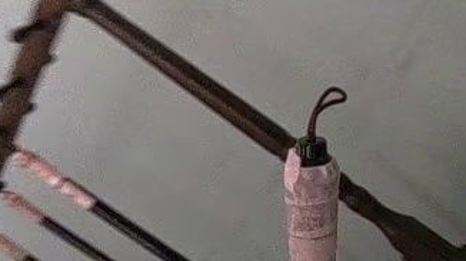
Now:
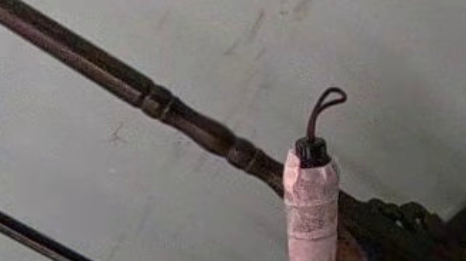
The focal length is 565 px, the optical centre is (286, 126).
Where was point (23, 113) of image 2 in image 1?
[142, 136]
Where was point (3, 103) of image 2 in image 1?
[126, 126]
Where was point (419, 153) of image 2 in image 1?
out of view
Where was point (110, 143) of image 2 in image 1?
[216, 168]
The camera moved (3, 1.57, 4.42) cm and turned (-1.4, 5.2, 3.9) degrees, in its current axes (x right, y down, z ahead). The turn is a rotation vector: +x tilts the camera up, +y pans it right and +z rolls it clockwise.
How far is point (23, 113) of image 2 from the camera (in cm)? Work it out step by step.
Same point in image 1: (142, 136)
Lens distortion: small
With the camera's turn undone = (142, 136) rotated by (1.4, -5.2, -3.9) degrees = (87, 134)
Parallax in x = 87 - 23 = 64 px
Pixels from centre = 87 - 286 = -199 px
Depth = (focal length * move right - pixels from centre * move ahead) / parallax = (565 * 3 - (-199) * 4.42) / 64 = (1695 - (-879.58)) / 64 = 2574.58 / 64 = 40.2 cm
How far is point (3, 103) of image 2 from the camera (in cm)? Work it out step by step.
Same point in image 1: (126, 126)
Lens distortion: small
With the camera's turn undone = (126, 126) rotated by (1.4, -5.2, -3.9) degrees = (69, 125)
Parallax in x = 69 - 3 = 66 px
Pixels from centre = 69 - 286 = -217 px
Depth = (focal length * move right - pixels from centre * move ahead) / parallax = (565 * 3 - (-217) * 4.42) / 66 = (1695 - (-959.14)) / 66 = 2654.14 / 66 = 40.2 cm
